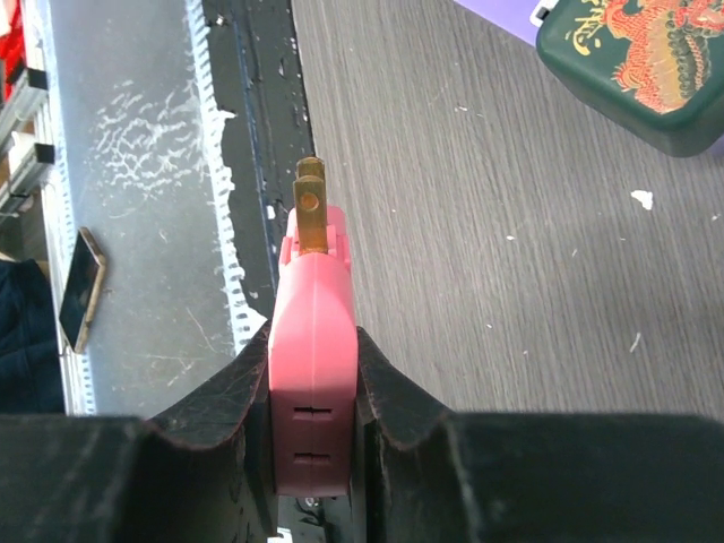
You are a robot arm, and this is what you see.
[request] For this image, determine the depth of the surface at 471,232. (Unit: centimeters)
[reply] 28.1 centimeters.
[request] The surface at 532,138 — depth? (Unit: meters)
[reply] It's about 0.258 meters away.
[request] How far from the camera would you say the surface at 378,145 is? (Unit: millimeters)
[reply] The camera is 320 millimeters from the surface at 378,145.
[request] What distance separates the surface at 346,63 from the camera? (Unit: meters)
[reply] Depth: 0.334 meters.
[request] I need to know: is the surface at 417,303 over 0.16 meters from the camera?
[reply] Yep.
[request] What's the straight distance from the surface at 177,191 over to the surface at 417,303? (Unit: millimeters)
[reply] Somewhere around 290 millimeters.
